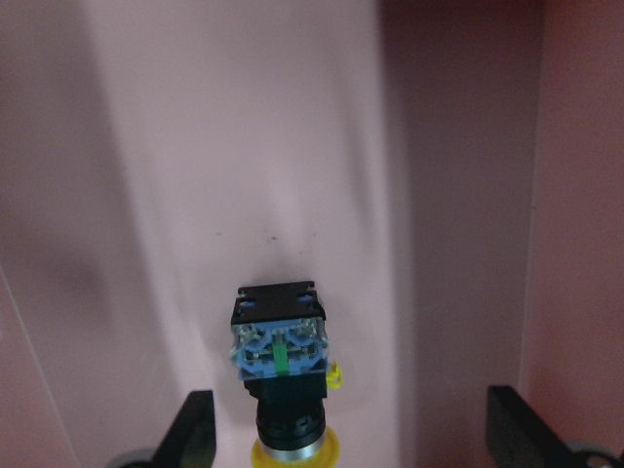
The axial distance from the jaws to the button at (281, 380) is 0.9 centimetres.
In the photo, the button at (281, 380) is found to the left of the gripper.
